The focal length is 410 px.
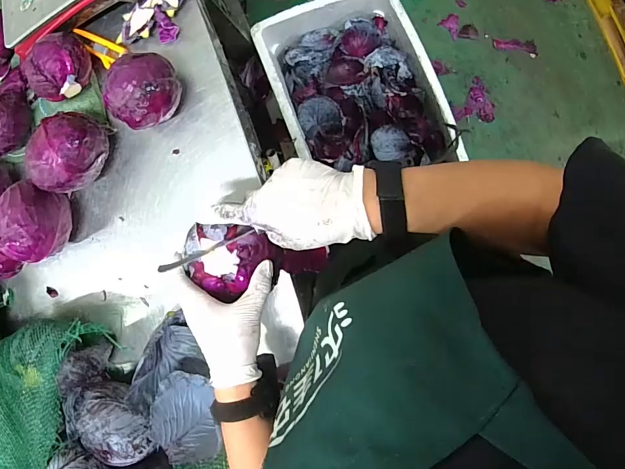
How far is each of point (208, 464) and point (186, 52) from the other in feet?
1.871

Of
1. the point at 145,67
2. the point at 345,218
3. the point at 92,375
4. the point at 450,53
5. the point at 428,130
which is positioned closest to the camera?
the point at 345,218

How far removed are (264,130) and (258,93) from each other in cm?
10.5

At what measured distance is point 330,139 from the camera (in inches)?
41.40

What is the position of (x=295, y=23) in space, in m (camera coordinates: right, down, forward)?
(-0.023, -0.584, 1.018)

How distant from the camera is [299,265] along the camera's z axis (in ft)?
1.720

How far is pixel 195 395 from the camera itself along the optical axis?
529mm

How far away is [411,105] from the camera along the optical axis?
103.9cm

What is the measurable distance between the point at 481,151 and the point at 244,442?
1.199 metres

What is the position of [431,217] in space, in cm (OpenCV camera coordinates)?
(9.6, -1.4, 31.4)

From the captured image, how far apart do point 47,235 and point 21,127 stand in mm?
193

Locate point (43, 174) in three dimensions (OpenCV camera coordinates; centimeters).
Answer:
(-32.7, -7.9, 41.4)

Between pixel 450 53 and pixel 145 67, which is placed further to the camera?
pixel 450 53

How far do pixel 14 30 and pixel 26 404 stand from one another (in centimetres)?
55.8

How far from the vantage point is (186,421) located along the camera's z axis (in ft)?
1.680

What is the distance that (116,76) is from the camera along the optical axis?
0.413 meters

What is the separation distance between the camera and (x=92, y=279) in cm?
54.6

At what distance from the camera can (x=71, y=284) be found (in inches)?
21.78

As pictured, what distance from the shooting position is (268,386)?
0.389 metres

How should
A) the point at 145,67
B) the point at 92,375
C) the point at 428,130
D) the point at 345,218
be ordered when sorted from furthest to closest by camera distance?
the point at 428,130
the point at 92,375
the point at 145,67
the point at 345,218

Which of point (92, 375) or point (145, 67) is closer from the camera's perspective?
point (145, 67)

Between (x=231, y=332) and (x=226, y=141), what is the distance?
9.80 inches
